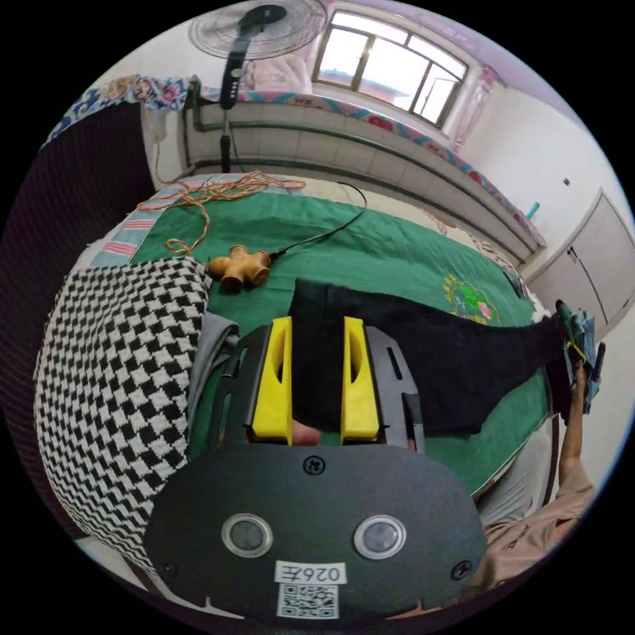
**Question:** distance camera pixel (240, 258)
**Answer:** 11.2 inches

**Question:** What distance separates pixel (346, 170) from the camera?
**Answer:** 34.6 inches

**Question:** Could you estimate how far pixel (313, 199) is from the camera?
**Answer:** 17.6 inches

